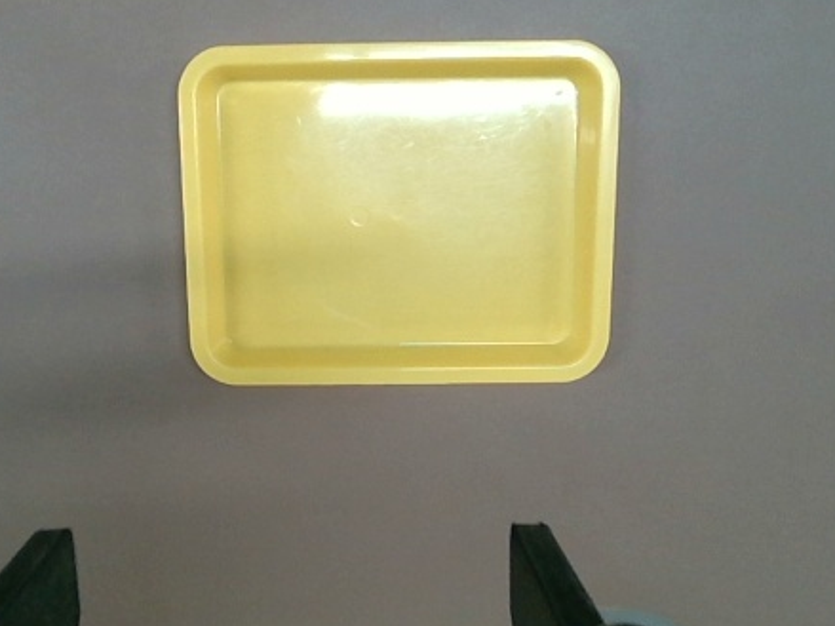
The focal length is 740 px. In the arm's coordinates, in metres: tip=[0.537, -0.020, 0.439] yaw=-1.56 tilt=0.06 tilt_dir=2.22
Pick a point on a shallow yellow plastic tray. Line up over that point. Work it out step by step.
Shallow yellow plastic tray: pixel (400, 202)
Going straight down, the gripper lands at: (350, 262)
Error right in the picture ≈ 0.041 m
Error up in the picture ≈ 0.048 m
Picture right, in the arm's axes = (cos(yaw), sin(yaw)) = (cos(-1.56), sin(-1.56)) = (0.011, -1.000)
Picture up, in the arm's axes = (-sin(yaw), cos(yaw)) = (1.000, 0.011)
Move = error right × picture right + error up × picture up = 0.041 × (0.011, -1.000) + 0.048 × (1.000, 0.011) = (0.048, -0.040) m
Goal = tip + move = (0.537, -0.020) + (0.048, -0.040) = (0.585, -0.060) m
Length of the move = √(0.048² + (-0.040)²) = 0.062 m
Lined up before moving (within 0.02 m)? 0.062 ≥ 0.02, so no
